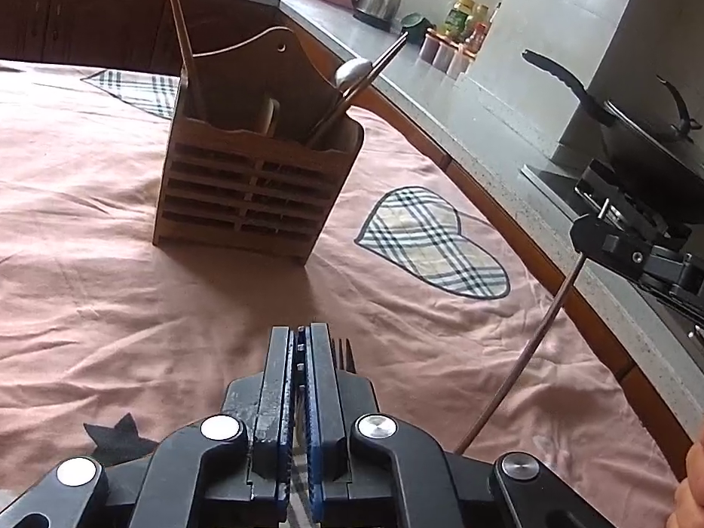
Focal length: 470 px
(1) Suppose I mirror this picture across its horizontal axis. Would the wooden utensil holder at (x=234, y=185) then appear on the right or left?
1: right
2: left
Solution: 2: left
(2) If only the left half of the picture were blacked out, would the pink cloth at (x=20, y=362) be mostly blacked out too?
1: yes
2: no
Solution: 1: yes
